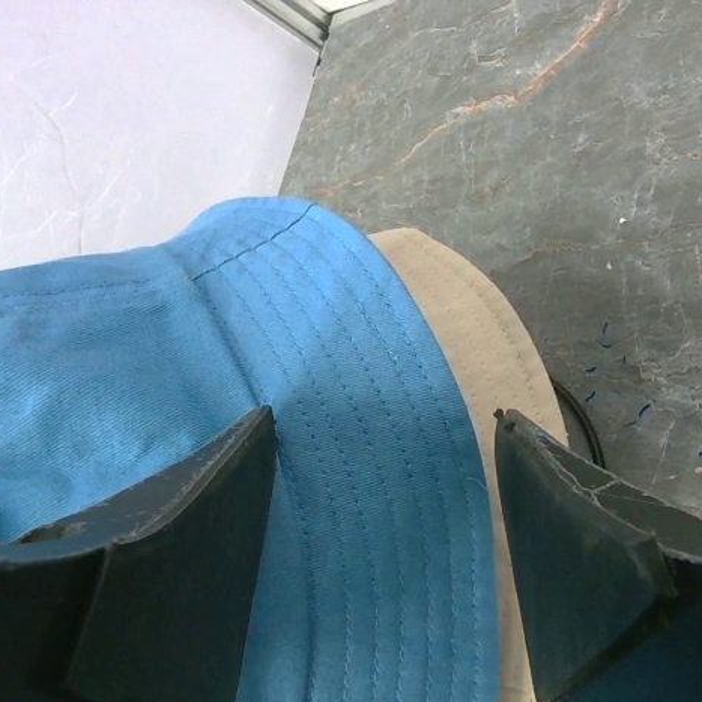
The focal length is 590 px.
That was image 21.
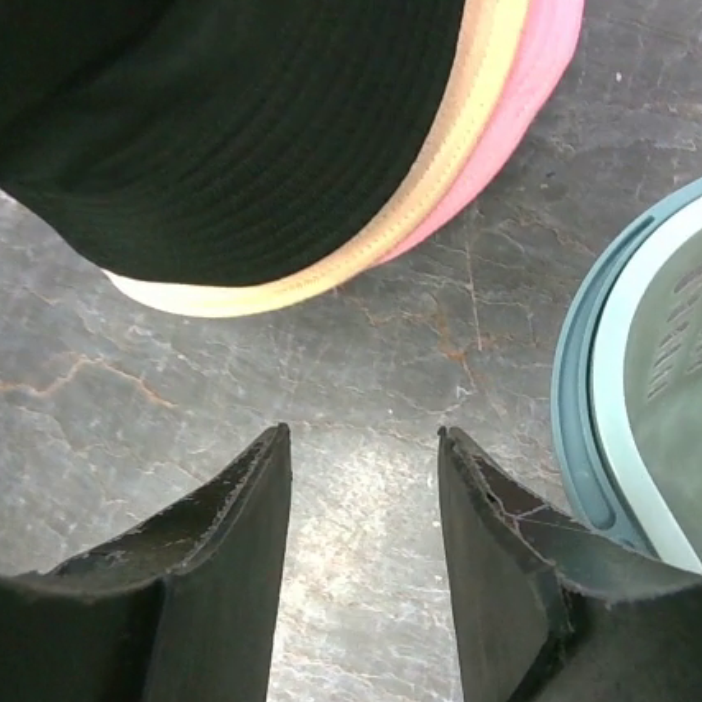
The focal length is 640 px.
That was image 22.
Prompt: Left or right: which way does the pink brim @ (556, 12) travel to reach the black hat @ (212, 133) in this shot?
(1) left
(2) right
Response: (1) left

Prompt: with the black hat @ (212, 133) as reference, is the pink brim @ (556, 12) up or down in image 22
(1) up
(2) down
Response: (1) up

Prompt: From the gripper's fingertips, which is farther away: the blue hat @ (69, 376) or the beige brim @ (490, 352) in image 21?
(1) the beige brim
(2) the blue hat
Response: (2) the blue hat

